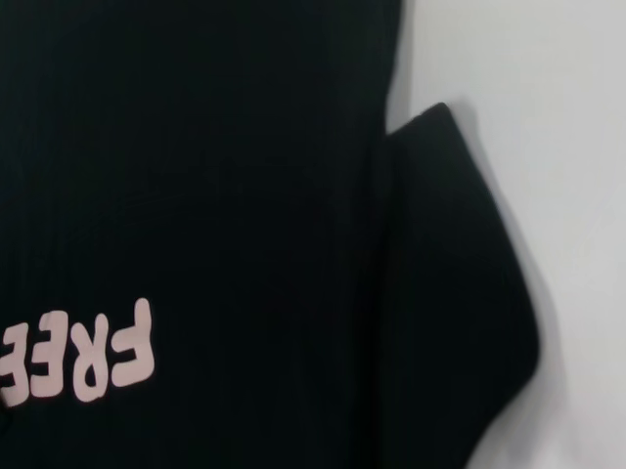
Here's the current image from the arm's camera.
Give me the depth of point (x=314, y=430). A rough figure will do.
approximately 0.27 metres
Point (x=340, y=277) is how far from the camera? A rough figure will do.
approximately 0.28 metres
Which lies at a shorter distance from the camera: point (x=231, y=61) or point (x=586, y=90)?
point (x=586, y=90)
For point (x=435, y=121) and point (x=575, y=207), whose distance to the camera is larger?
point (x=435, y=121)
